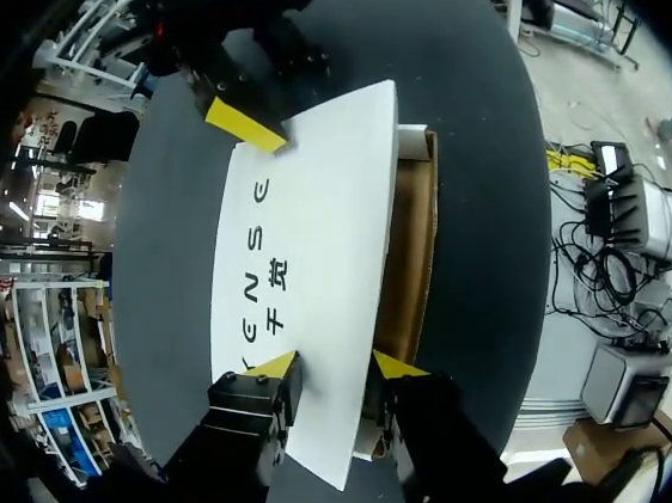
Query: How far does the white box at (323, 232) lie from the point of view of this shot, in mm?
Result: 112 mm
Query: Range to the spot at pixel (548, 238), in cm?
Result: 12.2 cm
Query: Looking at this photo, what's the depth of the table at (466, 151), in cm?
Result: 14.8 cm
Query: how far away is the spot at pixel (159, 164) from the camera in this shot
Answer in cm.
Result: 32.8 cm
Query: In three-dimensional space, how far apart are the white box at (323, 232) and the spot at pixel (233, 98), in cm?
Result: 7.2 cm
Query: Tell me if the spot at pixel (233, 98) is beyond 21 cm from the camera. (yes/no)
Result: No
